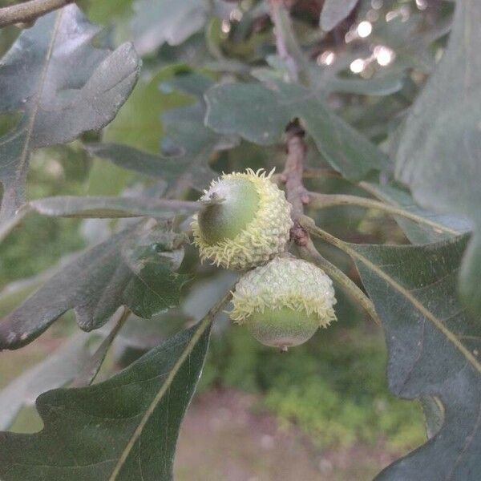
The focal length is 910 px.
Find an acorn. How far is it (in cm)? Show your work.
Position in the image: (284, 301)
Opposite edges: (230, 312), (333, 295)
Size in the image = √((333 − 230)² + (312 − 295)²) = 104 px
True size ≈ 2.8 cm
Distance = focal length × true size / size in the image = 910 × 2.8 / 104 = 24.5 cm
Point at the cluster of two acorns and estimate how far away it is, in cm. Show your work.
Position in the image: (260, 249)
Opposite edges: (220, 177), (304, 341)
Size in the image = √((304 − 220)² + (341 − 177)²) = 184 px
True size ≈ 4.9 cm
Distance = focal length × true size / size in the image = 910 × 4.9 / 184 = 24.2 cm
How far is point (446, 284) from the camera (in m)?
0.241
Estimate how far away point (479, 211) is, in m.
0.192
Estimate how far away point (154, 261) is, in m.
0.253
